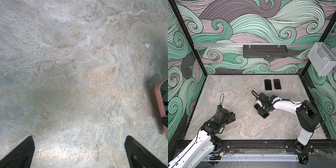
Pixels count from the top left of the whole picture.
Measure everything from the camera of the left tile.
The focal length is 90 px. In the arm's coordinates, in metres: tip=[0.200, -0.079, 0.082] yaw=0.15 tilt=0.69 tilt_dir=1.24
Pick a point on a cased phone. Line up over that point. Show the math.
Cased phone: pixel (167, 104)
Going straight down, the gripper lands at: (61, 123)
Error right in the image: about 0.257 m
Error up in the image: about 0.028 m
Image right, in the arm's axes = (cos(yaw), sin(yaw)) = (cos(0.15), sin(0.15)) = (0.989, 0.149)
Image up, in the arm's axes = (-sin(yaw), cos(yaw)) = (-0.149, 0.989)
Move = error right * image right + error up * image up = 0.257 * (0.989, 0.149) + 0.028 * (-0.149, 0.989) = (0.250, 0.066) m
Target = tip + move = (0.200, -0.079) + (0.250, 0.066) = (0.450, -0.013) m
Distance to move = sqrt(0.250^2 + 0.066^2) = 0.259 m
Lined up before the move (within 0.02 m)? 0.259 >= 0.02, so no
